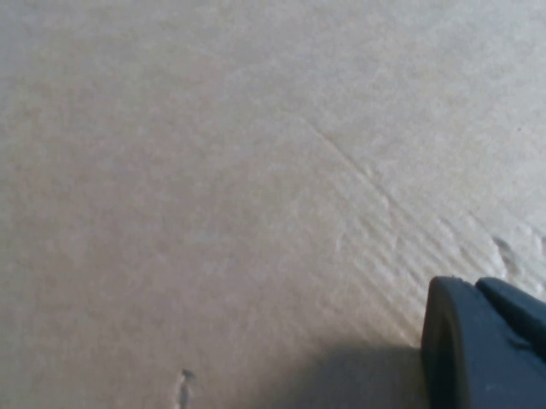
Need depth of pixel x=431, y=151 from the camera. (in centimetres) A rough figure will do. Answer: 16 cm.
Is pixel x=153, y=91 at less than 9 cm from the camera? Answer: No.
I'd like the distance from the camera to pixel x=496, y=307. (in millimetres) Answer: 103 mm.
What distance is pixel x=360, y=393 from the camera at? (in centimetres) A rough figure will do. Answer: 11 cm.
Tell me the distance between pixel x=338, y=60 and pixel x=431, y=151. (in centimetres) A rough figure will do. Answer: 5 cm.
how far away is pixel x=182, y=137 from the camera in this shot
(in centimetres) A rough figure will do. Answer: 15 cm.
